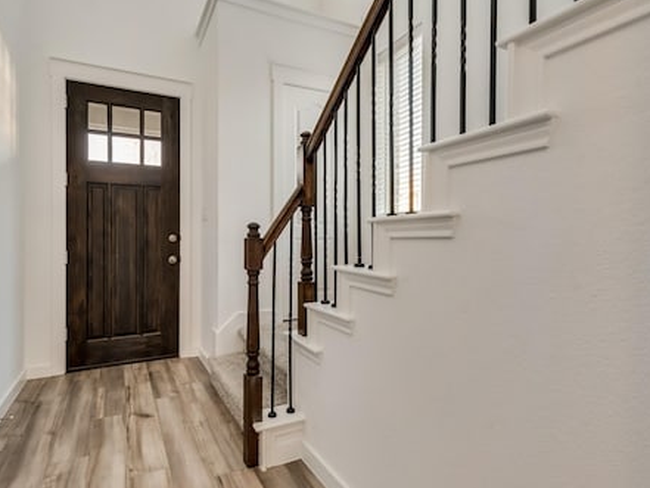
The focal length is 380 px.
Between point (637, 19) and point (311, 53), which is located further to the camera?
point (311, 53)

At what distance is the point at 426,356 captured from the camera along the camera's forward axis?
1.15 m

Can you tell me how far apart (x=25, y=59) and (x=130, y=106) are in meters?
0.77

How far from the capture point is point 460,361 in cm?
104

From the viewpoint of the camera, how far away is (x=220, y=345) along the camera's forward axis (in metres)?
2.84

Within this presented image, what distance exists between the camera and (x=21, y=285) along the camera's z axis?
2.70 metres

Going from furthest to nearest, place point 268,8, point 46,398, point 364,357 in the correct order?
point 268,8 > point 46,398 > point 364,357

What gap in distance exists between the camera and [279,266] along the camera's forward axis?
120 inches

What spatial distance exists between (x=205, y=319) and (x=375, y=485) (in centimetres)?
218

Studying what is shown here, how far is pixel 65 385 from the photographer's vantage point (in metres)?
2.67

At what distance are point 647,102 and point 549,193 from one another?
0.22m

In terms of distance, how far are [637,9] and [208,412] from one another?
99.8 inches

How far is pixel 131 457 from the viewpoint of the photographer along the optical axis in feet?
6.02

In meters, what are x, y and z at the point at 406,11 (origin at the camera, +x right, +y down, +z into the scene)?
(0.60, -1.77, 2.87)

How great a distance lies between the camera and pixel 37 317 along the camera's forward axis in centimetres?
281

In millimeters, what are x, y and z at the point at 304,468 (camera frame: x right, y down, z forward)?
(-105, 1046, 1783)

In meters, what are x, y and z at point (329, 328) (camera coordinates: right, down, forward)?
(0.01, 0.35, 1.60)

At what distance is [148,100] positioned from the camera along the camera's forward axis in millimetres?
3165

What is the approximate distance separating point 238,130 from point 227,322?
148cm

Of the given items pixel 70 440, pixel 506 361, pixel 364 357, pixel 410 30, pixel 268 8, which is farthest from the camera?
pixel 268 8

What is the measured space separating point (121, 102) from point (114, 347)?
206cm

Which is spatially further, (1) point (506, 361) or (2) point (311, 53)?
(2) point (311, 53)

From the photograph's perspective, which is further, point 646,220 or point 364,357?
point 364,357
